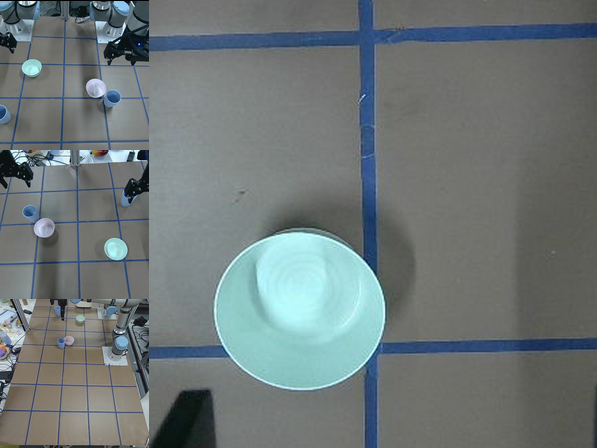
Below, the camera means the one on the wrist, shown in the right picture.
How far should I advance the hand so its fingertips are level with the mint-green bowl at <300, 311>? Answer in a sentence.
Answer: Along the tool axis, the mint-green bowl at <300, 311> sits beyond the tool tip by 31.3 centimeters.
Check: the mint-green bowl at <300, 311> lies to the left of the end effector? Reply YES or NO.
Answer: YES
